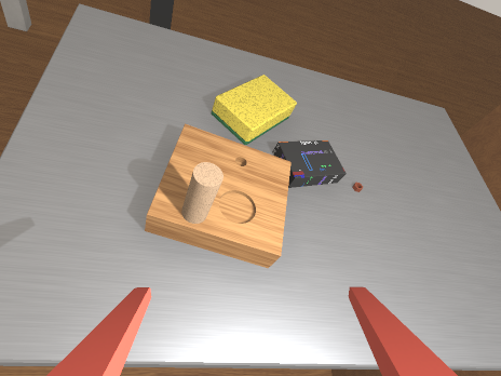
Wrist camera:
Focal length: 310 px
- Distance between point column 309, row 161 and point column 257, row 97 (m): 0.123
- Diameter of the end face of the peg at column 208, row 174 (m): 0.027
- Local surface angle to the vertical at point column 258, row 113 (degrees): 90
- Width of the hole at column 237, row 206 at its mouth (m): 0.042
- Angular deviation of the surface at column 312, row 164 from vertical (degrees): 90
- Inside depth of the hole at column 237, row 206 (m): 0.005
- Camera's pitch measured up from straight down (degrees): 40
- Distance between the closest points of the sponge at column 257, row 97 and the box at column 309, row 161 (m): 0.031
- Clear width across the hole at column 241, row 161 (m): 0.015
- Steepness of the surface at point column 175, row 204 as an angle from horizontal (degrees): 1
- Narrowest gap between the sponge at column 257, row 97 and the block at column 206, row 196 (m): 0.038
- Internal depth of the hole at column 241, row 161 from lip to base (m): 0.009
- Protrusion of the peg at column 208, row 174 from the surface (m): 0.066
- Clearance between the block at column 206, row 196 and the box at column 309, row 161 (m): 0.005
